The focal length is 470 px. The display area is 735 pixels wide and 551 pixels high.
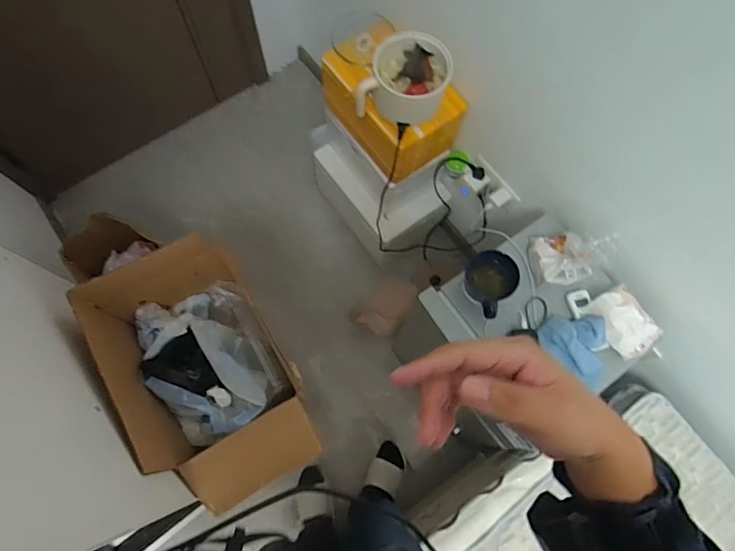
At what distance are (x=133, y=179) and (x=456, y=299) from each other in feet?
4.88

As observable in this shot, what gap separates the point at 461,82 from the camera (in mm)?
1229

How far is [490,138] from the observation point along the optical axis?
1.24 meters

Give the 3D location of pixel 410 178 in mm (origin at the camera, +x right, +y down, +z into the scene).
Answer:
(120, -273, 1312)

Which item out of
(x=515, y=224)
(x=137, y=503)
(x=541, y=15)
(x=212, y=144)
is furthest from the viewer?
(x=212, y=144)

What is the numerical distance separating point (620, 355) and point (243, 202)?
153.9 centimetres

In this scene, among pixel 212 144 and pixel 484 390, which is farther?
pixel 212 144

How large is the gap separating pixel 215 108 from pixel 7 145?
0.72m

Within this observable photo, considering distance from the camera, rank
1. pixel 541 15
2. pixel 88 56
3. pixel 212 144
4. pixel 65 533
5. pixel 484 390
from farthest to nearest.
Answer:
pixel 212 144
pixel 88 56
pixel 541 15
pixel 65 533
pixel 484 390

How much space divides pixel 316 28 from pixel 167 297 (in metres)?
1.45

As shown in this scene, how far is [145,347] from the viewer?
99.3 centimetres

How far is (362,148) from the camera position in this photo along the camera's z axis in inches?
51.50

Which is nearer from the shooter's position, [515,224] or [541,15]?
[541,15]

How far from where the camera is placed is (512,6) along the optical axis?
1072 millimetres

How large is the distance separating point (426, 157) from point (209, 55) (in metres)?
1.01

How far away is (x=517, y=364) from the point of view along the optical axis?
316 millimetres

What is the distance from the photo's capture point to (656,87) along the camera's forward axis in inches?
35.11

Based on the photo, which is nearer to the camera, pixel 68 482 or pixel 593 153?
pixel 68 482

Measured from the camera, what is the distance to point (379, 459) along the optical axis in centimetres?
144.9

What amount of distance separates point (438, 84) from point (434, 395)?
0.91m

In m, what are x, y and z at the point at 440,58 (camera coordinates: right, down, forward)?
(0.169, -0.499, 1.075)

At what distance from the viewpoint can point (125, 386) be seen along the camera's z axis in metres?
0.82

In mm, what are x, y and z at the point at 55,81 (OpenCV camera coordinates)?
(-1038, -646, 1553)
